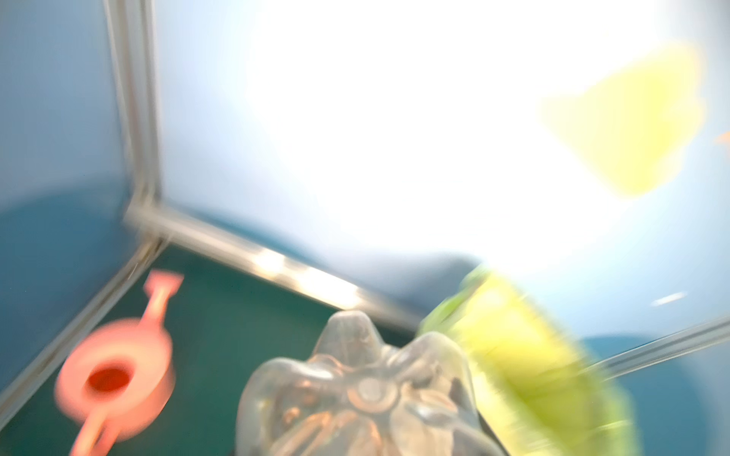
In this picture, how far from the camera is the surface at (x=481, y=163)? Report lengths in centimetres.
Looks like 37.3cm.

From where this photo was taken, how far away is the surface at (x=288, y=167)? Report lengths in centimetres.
Depth: 40.3cm.

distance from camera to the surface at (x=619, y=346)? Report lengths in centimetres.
It's about 66.2cm away.

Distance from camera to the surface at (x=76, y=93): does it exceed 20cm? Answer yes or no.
Yes

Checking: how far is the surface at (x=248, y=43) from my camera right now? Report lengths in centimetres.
About 29.8cm from the camera.

